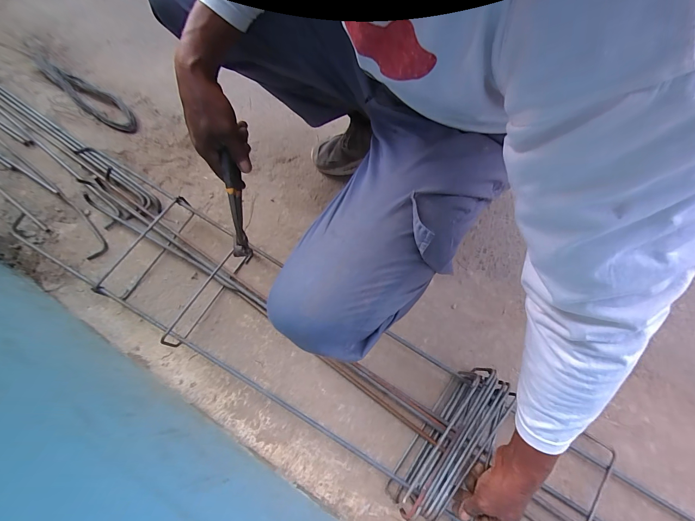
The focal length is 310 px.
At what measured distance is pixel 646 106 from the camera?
0.138m

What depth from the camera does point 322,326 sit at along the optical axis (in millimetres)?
337

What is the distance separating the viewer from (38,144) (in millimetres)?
773

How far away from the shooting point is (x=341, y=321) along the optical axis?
344 mm

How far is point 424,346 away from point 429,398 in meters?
0.097

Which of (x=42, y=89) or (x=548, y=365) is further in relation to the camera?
(x=42, y=89)

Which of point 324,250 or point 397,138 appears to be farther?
point 397,138

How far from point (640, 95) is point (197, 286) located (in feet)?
2.359

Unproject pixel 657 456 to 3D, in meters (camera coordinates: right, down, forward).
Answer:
(0.559, 0.354, 0.553)

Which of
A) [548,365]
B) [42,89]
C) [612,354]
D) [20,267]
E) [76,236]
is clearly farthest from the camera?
[42,89]

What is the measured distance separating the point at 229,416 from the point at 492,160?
61.4cm

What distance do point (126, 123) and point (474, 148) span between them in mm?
893

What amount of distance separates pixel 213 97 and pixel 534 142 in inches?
14.98

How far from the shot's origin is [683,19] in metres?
0.116

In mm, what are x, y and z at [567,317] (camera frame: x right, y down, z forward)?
(201, 52, 279)

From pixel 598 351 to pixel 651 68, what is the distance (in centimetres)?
23.9

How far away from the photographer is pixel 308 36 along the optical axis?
1.470 ft

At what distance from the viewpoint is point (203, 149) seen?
0.428m

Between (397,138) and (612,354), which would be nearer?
(612,354)

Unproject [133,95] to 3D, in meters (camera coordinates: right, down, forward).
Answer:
(-0.596, -0.461, 0.857)

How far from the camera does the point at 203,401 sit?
23.09 inches

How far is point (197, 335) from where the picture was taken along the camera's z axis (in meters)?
0.636

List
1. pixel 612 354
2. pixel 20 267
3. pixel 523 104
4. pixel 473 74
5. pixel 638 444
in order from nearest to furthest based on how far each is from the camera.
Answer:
pixel 523 104, pixel 473 74, pixel 612 354, pixel 638 444, pixel 20 267
